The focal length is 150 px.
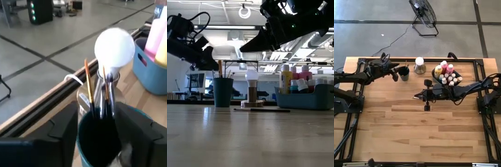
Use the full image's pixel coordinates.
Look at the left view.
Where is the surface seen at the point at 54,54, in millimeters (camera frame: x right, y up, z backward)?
(-435, 436, -2233)

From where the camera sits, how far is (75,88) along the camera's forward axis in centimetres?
33.2

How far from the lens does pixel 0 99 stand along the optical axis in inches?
56.92

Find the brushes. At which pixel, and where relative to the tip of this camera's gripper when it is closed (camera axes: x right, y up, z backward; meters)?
[91, 94], offset (-0.003, 0.010, -0.040)

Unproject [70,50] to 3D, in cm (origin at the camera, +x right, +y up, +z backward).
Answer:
(-20.5, 51.7, -235.0)

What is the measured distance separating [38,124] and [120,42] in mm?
191

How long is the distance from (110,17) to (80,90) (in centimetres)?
392.6

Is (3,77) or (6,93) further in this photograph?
(3,77)

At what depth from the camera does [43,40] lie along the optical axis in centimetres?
259.2

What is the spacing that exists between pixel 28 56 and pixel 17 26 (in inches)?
52.72

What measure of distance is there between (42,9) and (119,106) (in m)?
3.58

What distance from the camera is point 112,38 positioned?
0.673 ft

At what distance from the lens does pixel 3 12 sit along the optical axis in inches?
116.53

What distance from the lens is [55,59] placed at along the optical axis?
212.4 centimetres

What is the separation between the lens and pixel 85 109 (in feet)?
0.87

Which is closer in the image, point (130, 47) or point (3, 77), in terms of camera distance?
point (130, 47)

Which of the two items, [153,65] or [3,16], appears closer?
[153,65]

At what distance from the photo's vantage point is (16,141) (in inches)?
1.39
